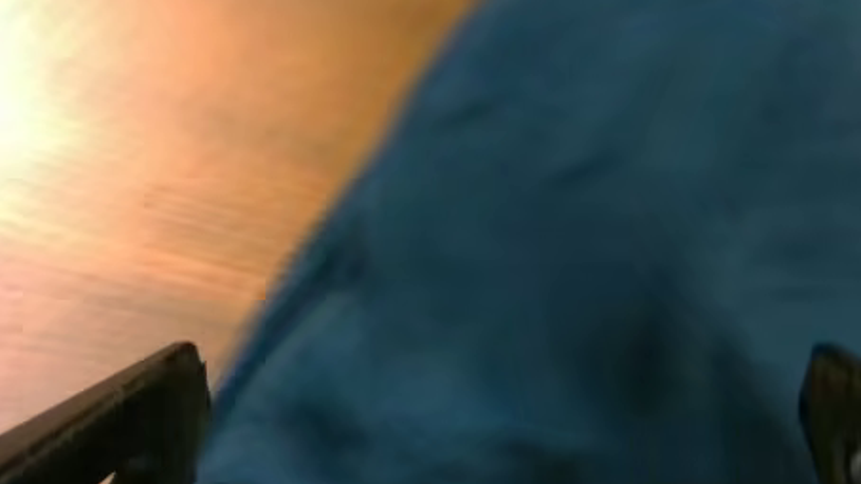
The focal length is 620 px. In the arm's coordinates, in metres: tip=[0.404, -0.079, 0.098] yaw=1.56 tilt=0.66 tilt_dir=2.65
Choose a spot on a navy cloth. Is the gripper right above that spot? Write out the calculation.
Navy cloth: pixel (687, 185)
Where the gripper would land: (391, 301)
Gap right in the image ≈ 0.111 m
Gap up in the image ≈ 0.040 m
Image right, in the arm's axes = (cos(yaw), sin(yaw)) = (cos(1.56), sin(1.56)) = (0.011, 1.000)
Image up, in the arm's axes = (-sin(yaw), cos(yaw)) = (-1.000, 0.011)
Move = gap right × image right + gap up × image up = 0.111 × (0.011, 1.000) + 0.040 × (-1.000, 0.011) = (-0.039, 0.111) m
Goal = tip + move = (0.404, -0.079) + (-0.039, 0.111) = (0.365, 0.032) m
Length of the move = √((-0.039)² + 0.111²) = 0.118 m
Lined up (within 0.02 m)? 0.118 ≥ 0.02, so no
